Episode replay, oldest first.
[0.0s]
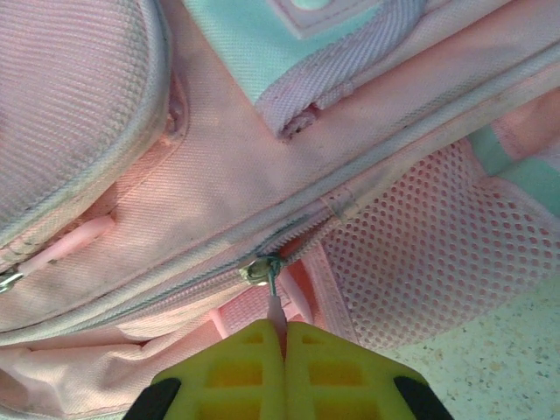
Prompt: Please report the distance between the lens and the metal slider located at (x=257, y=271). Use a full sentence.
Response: The range from the camera to the metal slider located at (x=257, y=271) is 10.0 cm.

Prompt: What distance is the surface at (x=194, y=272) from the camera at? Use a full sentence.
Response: The range from the camera to the surface at (x=194, y=272) is 11.1 cm.

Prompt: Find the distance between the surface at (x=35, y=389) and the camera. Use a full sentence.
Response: The surface at (x=35, y=389) appears at a camera distance of 13.9 cm.

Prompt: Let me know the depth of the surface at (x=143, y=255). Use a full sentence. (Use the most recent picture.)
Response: The surface at (x=143, y=255) has a depth from the camera of 11.4 cm.

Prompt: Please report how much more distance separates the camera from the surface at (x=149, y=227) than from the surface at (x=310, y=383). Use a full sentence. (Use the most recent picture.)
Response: Taking the surface at (x=310, y=383) as the reference, the surface at (x=149, y=227) is farther away by 5.1 cm.

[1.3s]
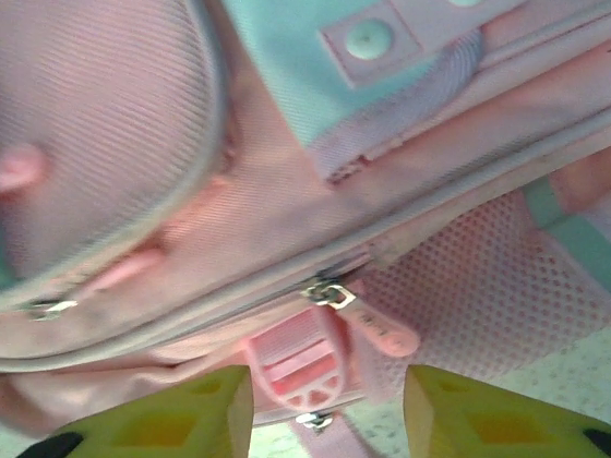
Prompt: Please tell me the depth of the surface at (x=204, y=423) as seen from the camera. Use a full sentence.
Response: From the viewpoint of this photo, the surface at (x=204, y=423) is 6.8 cm away.

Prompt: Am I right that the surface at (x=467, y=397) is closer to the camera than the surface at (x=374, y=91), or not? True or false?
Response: True.

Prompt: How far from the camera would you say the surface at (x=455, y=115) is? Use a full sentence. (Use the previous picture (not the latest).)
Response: The surface at (x=455, y=115) appears at a camera distance of 9.3 cm.

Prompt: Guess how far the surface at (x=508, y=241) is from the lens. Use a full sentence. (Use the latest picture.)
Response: The image puts the surface at (x=508, y=241) at a depth of 13.0 cm.

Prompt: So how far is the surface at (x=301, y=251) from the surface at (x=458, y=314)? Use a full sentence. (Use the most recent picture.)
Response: distance from the surface at (x=301, y=251) to the surface at (x=458, y=314) is roughly 5.3 cm

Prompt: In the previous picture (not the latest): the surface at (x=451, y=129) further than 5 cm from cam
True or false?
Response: True.

